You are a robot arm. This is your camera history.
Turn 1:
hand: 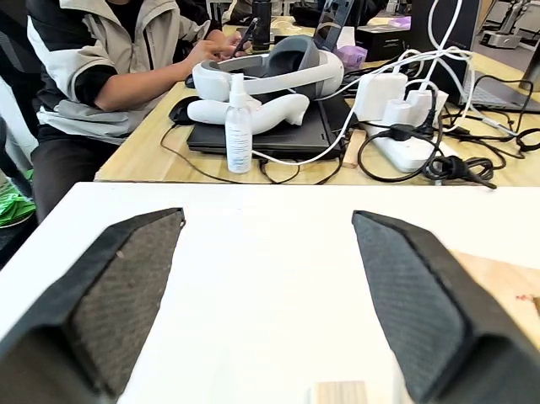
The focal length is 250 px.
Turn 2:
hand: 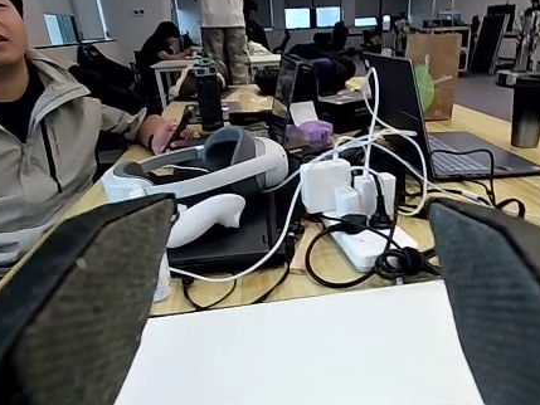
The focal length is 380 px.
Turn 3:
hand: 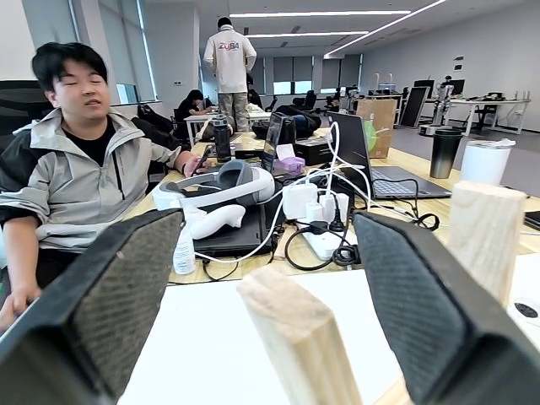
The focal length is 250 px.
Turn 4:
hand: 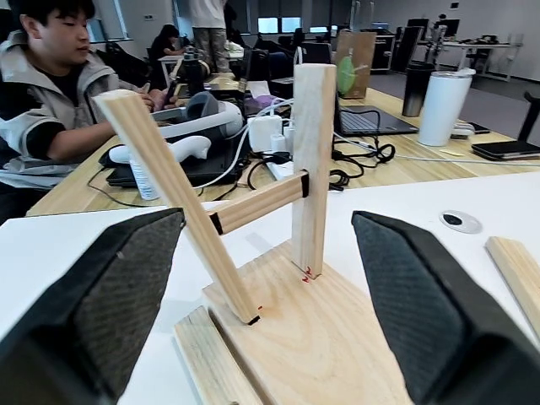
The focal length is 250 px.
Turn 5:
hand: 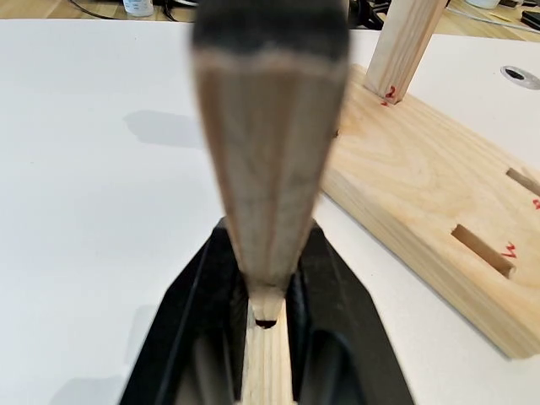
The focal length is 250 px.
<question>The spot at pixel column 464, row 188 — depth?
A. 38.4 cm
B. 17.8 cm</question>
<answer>B</answer>
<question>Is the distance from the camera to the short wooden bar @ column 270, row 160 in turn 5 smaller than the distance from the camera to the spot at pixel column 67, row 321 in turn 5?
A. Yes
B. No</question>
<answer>A</answer>
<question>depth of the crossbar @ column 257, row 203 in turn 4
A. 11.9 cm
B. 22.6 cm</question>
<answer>B</answer>
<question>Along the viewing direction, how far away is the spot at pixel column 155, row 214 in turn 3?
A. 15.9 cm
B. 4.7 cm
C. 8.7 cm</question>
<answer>C</answer>
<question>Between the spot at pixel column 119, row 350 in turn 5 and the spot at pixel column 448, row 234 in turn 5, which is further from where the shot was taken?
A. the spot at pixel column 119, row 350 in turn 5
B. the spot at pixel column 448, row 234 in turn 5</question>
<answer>B</answer>
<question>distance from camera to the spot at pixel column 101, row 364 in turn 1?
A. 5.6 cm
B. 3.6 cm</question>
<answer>A</answer>
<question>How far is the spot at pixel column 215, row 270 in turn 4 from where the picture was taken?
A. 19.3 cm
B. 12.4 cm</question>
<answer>A</answer>
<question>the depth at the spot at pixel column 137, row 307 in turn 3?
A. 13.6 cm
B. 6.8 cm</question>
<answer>B</answer>
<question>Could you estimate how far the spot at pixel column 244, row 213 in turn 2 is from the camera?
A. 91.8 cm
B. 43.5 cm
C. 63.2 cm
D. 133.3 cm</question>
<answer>C</answer>
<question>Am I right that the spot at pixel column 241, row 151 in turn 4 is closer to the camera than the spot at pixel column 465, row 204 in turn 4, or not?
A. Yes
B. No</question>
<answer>B</answer>
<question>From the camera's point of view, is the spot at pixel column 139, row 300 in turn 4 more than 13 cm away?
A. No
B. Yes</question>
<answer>A</answer>
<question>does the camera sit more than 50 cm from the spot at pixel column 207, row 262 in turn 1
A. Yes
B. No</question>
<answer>B</answer>
